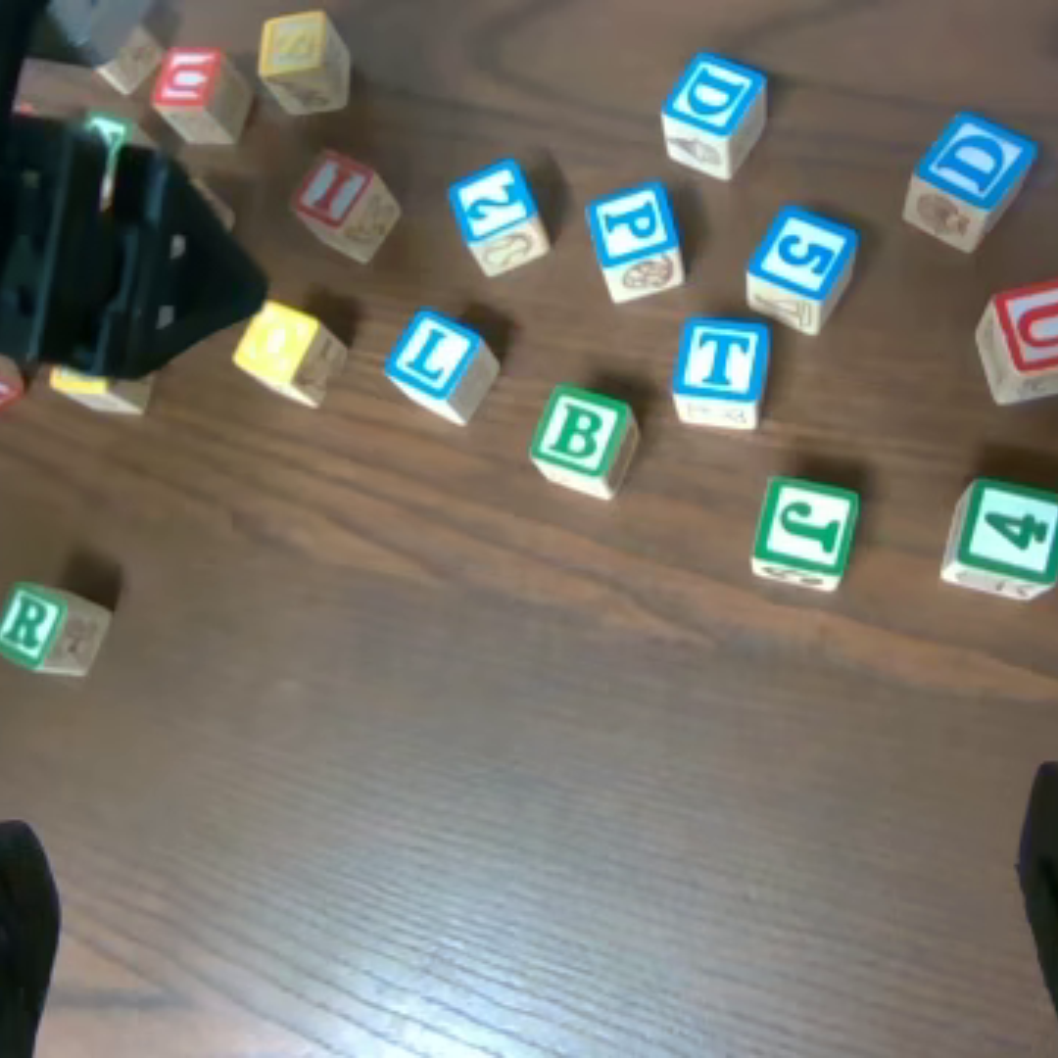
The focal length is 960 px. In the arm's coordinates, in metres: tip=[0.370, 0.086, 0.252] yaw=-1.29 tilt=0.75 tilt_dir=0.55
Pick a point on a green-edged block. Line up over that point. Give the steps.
Green-edged block: at (583, 445)
Going straight down, the gripper lands at: (686, 824)
Gap right in the image ≈ -0.028 m
Gap up in the image ≈ 0.131 m
Image right, in the arm's axes = (cos(yaw), sin(yaw)) = (cos(-1.29), sin(-1.29)) = (0.277, -0.961)
Image up, in the arm's axes = (-sin(yaw), cos(yaw)) = (0.961, 0.277)
Move = gap right * image right + gap up * image up = -0.028 * (0.277, -0.961) + 0.131 * (0.961, 0.277) = (0.118, 0.063) m
New position = tip + move = (0.370, 0.086) + (0.118, 0.063) = (0.488, 0.149) m
Distance to move = sqrt(0.118^2 + 0.063^2) = 0.134 m
Already lined up (within 0.02 m)? 0.134 >= 0.02, so no
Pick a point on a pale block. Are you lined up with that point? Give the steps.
Pale block: at (712, 116)
Going straight down, the gripper lands at: (686, 824)
Gap right in the image ≈ 0.026 m
Gap up in the image ≈ 0.257 m
Image right, in the arm's axes = (cos(yaw), sin(yaw)) = (cos(-1.29), sin(-1.29)) = (0.277, -0.961)
Image up, in the arm's axes = (-sin(yaw), cos(yaw)) = (0.961, 0.277)
Move = gap right * image right + gap up * image up = 0.026 * (0.277, -0.961) + 0.257 * (0.961, 0.277) = (0.254, 0.046) m
New position = tip + move = (0.370, 0.086) + (0.254, 0.046) = (0.624, 0.132) m
Distance to move = sqrt(0.254^2 + 0.046^2) = 0.258 m
Lined up (within 0.02 m)? 0.258 >= 0.02, so no
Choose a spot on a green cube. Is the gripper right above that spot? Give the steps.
Green cube: at (1006, 542)
Going straight down, the gripper lands at: (686, 824)
Gap right in the image ≈ 0.107 m
Gap up in the image ≈ 0.087 m
Image right, in the arm's axes = (cos(yaw), sin(yaw)) = (cos(-1.29), sin(-1.29)) = (0.277, -0.961)
Image up, in the arm's axes = (-sin(yaw), cos(yaw)) = (0.961, 0.277)
Move = gap right * image right + gap up * image up = 0.107 * (0.277, -0.961) + 0.087 * (0.961, 0.277) = (0.113, -0.079) m
New position = tip + move = (0.370, 0.086) + (0.113, -0.079) = (0.483, 0.007) m
Distance to move = sqrt(0.113^2 + (-0.079)^2) = 0.138 m
Lined up (within 0.02 m)? 0.138 >= 0.02, so no
